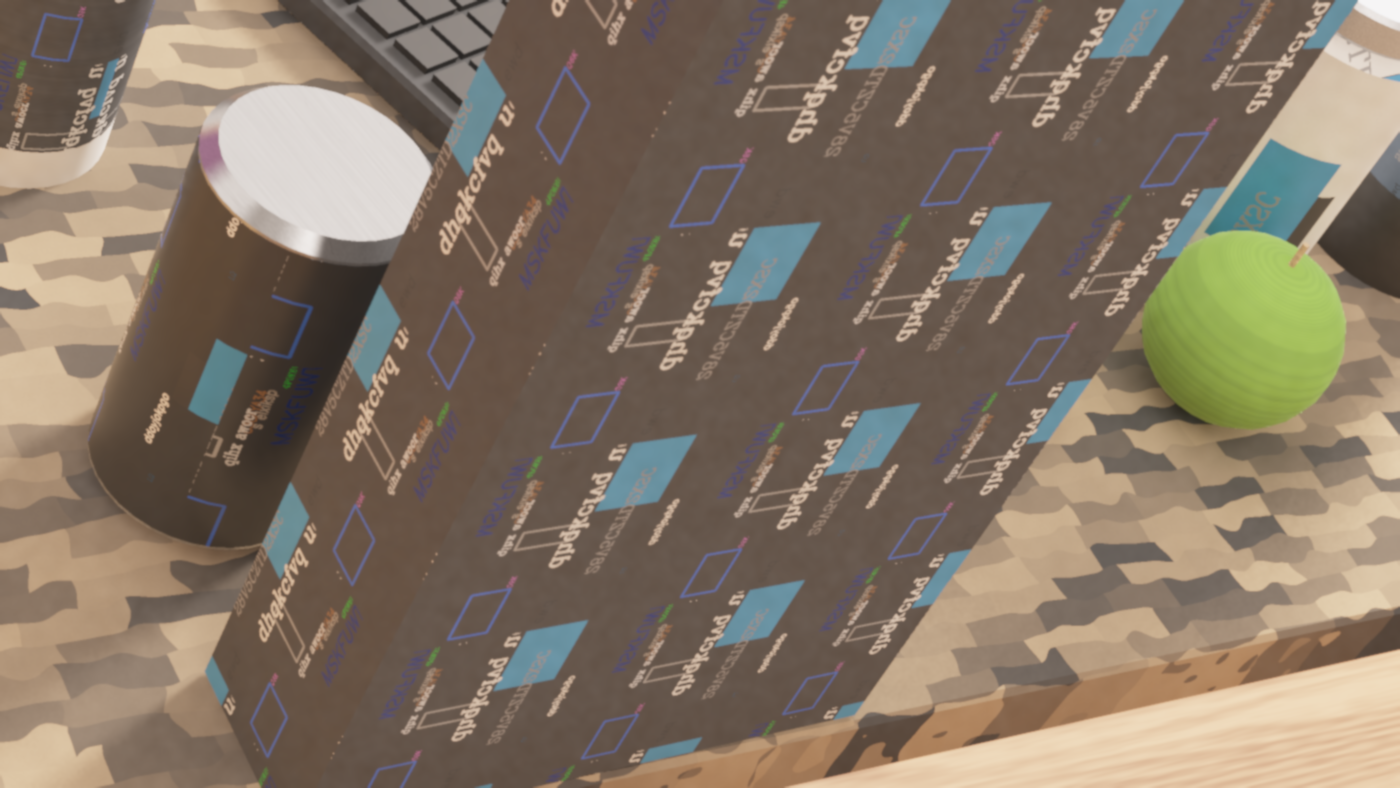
dist the can at [251, 310] to pixel [565, 169] - 15.5cm
direct distance pixel [1361, 733]–pixel [219, 154] - 185.1cm
depth at pixel [1322, 253] - 112.8cm
distance between pixel [295, 351] and pixel [799, 725] - 19.8cm
the can at [251, 310] or pixel [565, 169] farther away - the can at [251, 310]
more remote of pixel [1361, 733] and pixel [111, 353] - pixel [1361, 733]
range to pixel [219, 154] - 71.2cm
3D dist pixel [1322, 253] to pixel [111, 353] - 52.4cm
